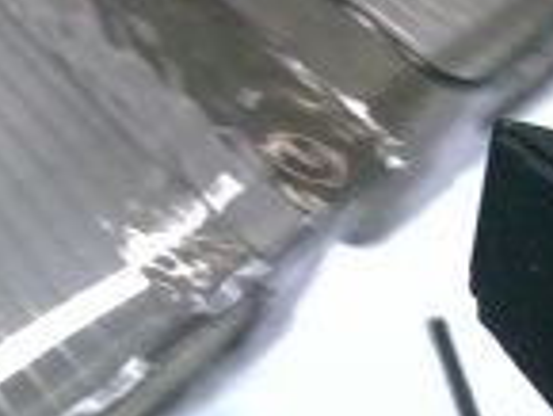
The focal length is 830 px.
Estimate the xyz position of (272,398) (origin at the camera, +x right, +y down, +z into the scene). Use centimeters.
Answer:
(-0.2, 4.9, 22.6)

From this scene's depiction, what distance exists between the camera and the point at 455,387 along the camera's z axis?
0.791 ft

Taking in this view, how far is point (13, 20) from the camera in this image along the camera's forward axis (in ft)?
0.876

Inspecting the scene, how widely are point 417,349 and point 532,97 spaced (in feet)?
0.291

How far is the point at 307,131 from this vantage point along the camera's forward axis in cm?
19.5

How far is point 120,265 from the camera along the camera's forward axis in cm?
23.2

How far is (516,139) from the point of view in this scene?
97 millimetres

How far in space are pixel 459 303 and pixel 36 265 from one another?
122 millimetres

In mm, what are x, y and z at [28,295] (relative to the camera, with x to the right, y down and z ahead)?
(-67, 24, 222)

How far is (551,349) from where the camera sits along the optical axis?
0.094 m

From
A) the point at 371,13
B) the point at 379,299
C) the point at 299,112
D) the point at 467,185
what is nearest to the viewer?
the point at 299,112

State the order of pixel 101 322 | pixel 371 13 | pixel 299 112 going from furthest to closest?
1. pixel 371 13
2. pixel 101 322
3. pixel 299 112

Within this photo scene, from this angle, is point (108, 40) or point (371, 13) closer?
point (108, 40)

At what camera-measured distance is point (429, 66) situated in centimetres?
19.3

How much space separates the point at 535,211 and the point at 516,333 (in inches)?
0.58

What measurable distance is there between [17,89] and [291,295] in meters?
0.114

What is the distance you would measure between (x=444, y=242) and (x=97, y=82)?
0.381ft

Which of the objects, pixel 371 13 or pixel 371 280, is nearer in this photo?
pixel 371 280

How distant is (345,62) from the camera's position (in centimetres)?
20.7

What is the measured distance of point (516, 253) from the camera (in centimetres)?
9.7

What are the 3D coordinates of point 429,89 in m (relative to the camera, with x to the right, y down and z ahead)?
(0.034, -0.027, 0.194)

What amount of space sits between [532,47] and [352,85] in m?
0.042

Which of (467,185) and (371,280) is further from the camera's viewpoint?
(467,185)
